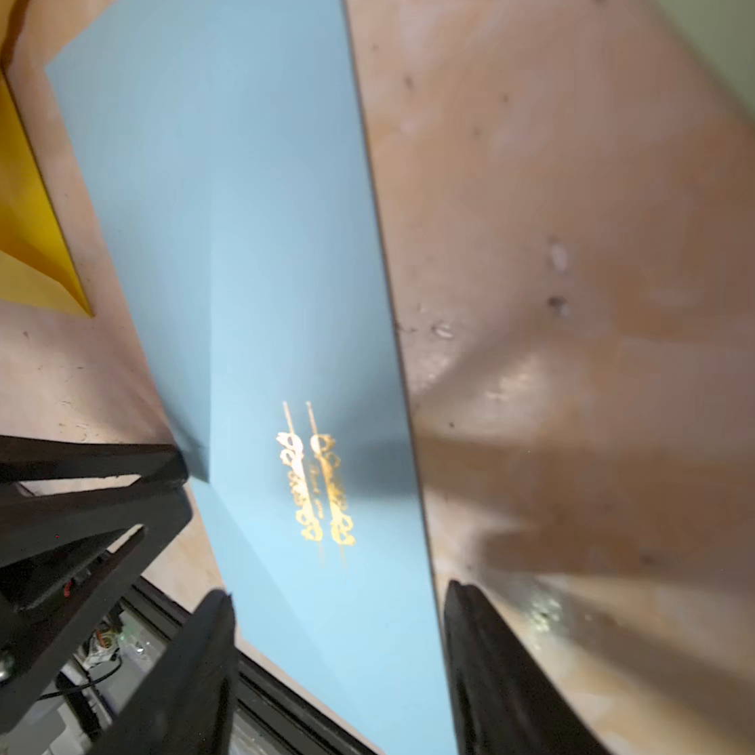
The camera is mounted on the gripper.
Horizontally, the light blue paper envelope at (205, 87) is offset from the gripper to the left.
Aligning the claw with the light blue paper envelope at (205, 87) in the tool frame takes 1.2 in to the left and 3.6 in up.
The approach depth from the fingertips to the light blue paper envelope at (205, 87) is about 1.9 in.
